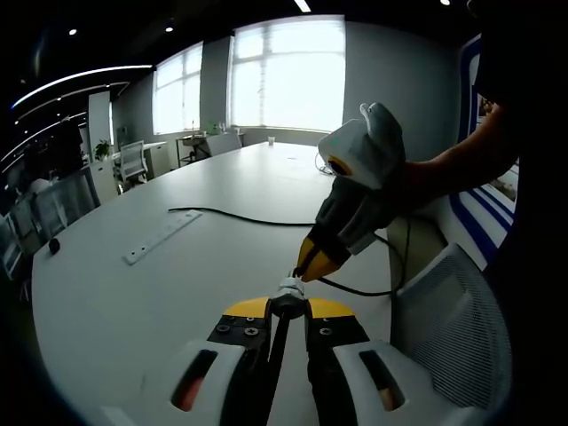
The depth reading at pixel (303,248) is 22.6 centimetres.
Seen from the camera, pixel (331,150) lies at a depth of 16.3 centimetres.
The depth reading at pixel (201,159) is 288.0 centimetres.
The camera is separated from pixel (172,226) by 48.9 centimetres.
